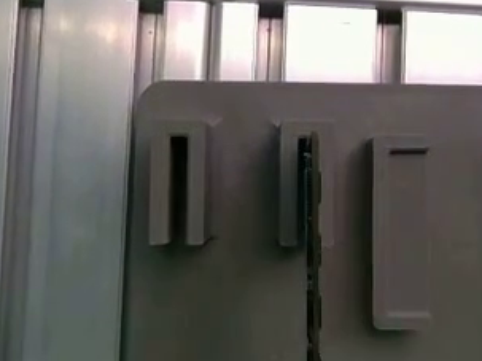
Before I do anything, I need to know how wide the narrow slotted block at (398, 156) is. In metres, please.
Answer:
around 0.018 m
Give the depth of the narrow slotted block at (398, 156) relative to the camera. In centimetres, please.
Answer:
around 19.2 cm
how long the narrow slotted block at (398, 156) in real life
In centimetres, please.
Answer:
around 5.7 cm
